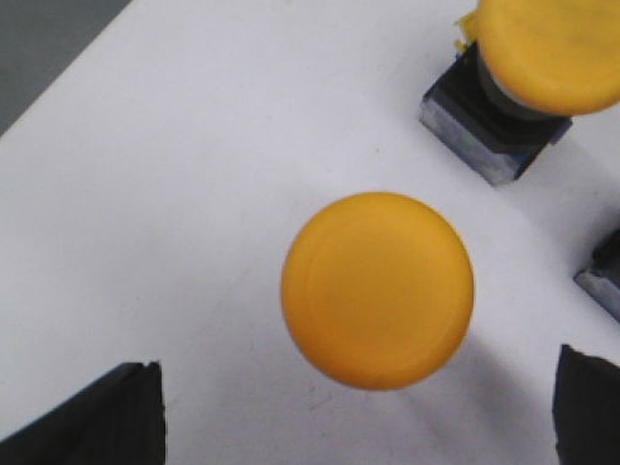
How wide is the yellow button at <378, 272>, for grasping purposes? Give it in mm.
Close to 37 mm.
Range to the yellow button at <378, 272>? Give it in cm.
Looks like 12.0 cm.
